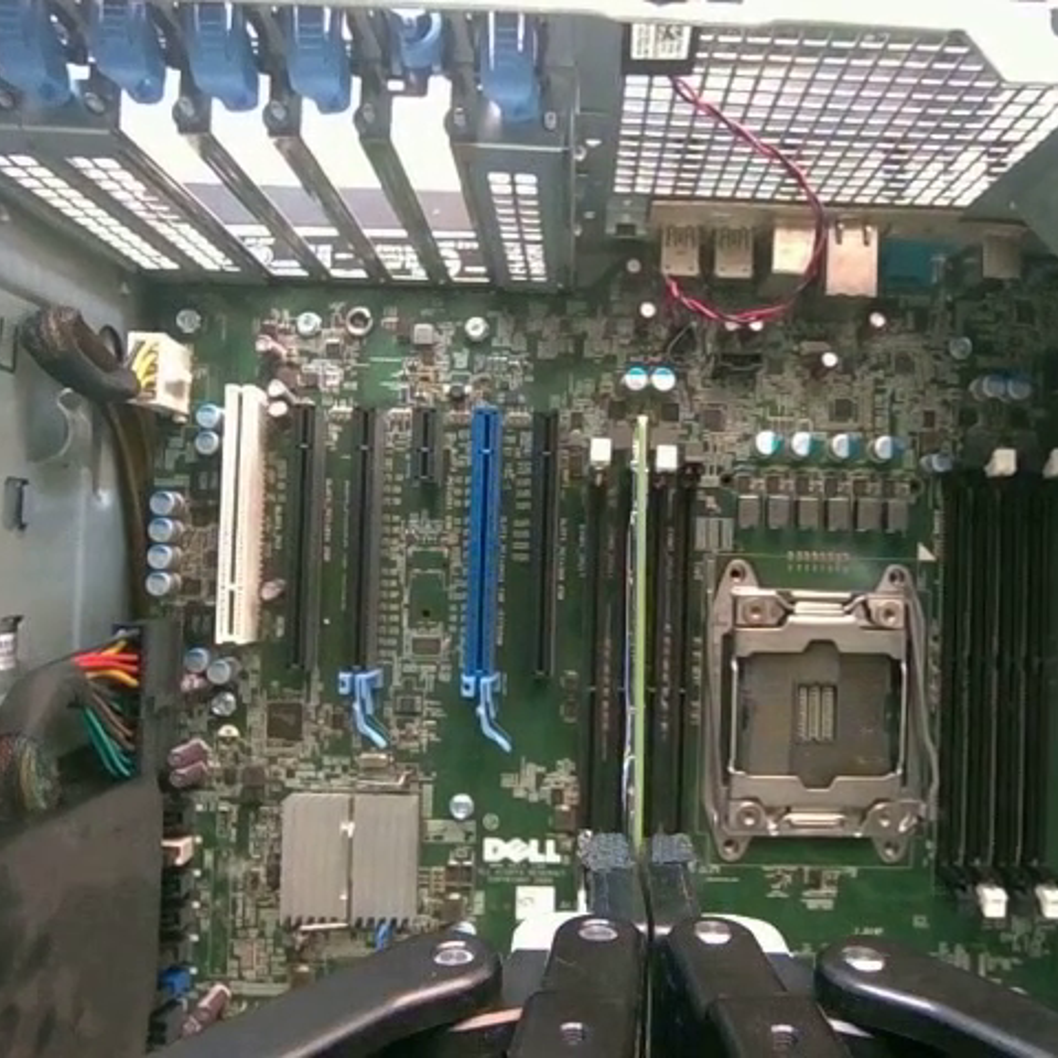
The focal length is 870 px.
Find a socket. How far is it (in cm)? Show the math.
Position in the image: (816, 706)
Edges: (811, 835), (814, 590)
Size in pixels = sqrt((814 - 811)**2 + (835 - 590)**2) = 245 px
Real size ~ 8.3 cm
Depth = focal length * real size / size in pixels = 870 * 8.3 / 245 = 29.5 cm
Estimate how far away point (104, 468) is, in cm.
28.5
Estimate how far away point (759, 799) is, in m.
0.29
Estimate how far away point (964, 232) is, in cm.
28.3
